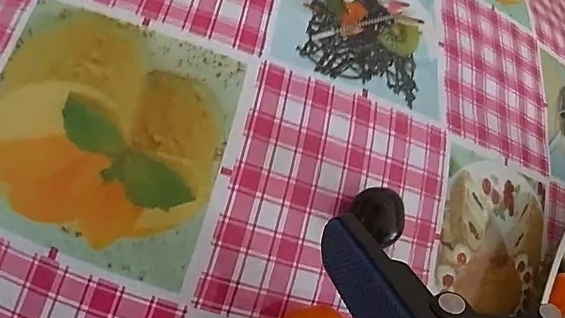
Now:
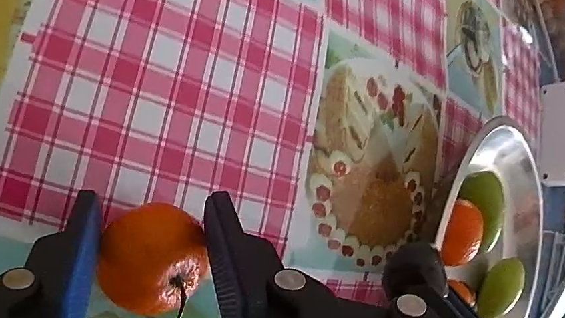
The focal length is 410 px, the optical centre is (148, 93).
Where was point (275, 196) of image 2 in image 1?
hidden
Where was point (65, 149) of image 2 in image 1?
[256, 257]
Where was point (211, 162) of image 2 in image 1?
hidden
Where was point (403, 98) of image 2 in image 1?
[512, 191]
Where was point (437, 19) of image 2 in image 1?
[538, 111]
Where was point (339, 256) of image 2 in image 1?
out of view
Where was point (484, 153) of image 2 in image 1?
out of view
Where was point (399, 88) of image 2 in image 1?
[508, 183]
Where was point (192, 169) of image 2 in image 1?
hidden
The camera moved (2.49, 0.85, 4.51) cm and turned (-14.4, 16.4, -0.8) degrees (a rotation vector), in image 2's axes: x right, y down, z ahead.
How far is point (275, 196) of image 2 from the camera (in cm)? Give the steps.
In image 1: hidden, so can't triangulate
Depth ≈ 16.7 cm
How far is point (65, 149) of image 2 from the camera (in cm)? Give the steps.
In image 1: (256, 257)
Lens distortion: too large to triangulate
Depth ≈ 14.1 cm
